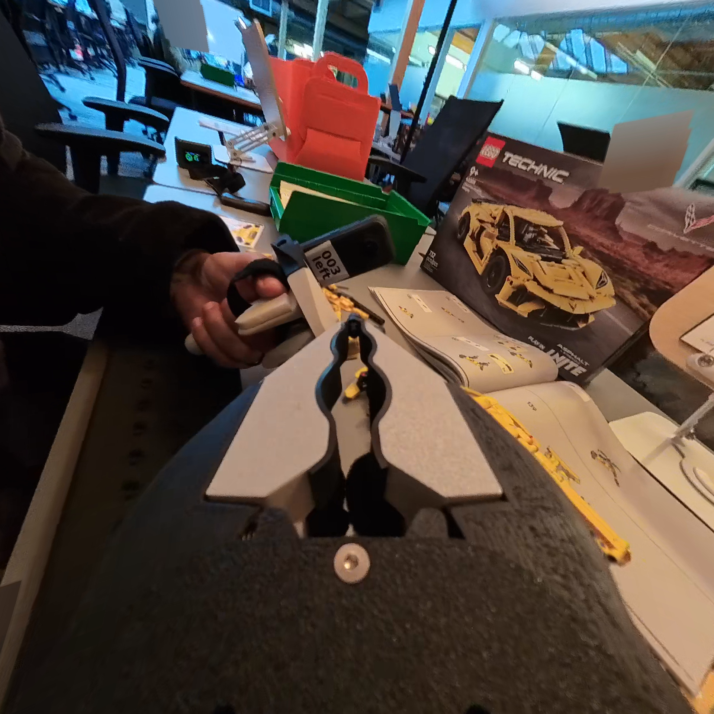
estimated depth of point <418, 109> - 8.2 ft
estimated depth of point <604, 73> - 11.4 ft
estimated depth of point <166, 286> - 0.8 ft
